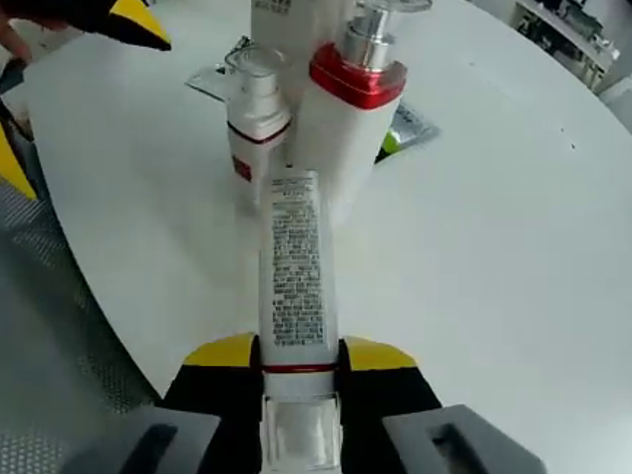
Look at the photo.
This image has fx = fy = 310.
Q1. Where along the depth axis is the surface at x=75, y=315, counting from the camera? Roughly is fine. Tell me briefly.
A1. The depth is 169 mm.

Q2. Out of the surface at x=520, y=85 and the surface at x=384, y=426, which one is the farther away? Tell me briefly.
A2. The surface at x=520, y=85.

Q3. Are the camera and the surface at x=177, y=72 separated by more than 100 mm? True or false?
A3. true

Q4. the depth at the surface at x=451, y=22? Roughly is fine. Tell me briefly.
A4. 524 mm.

